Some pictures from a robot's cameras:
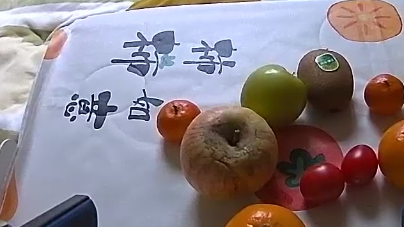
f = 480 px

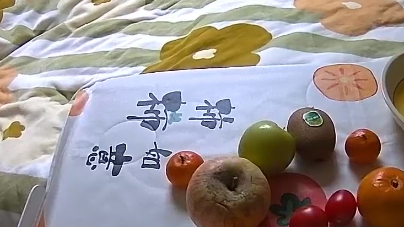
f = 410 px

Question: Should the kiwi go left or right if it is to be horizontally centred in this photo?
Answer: Left

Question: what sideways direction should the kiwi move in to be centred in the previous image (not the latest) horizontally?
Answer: Left

